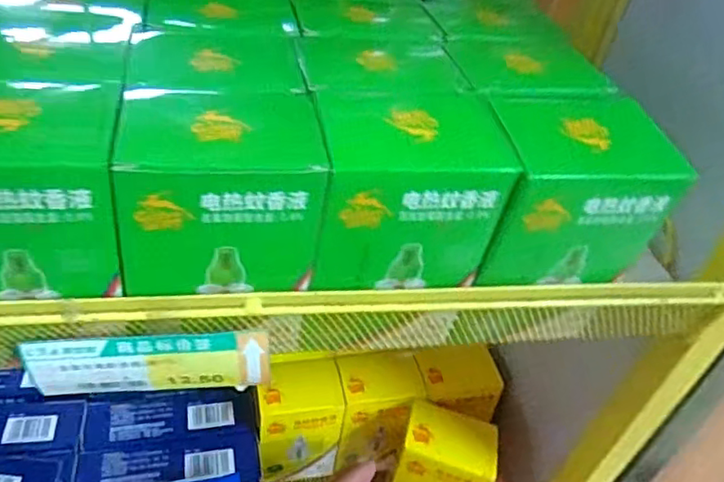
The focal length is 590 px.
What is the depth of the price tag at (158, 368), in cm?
22.4
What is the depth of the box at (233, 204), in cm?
20.9
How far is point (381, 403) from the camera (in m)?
0.467
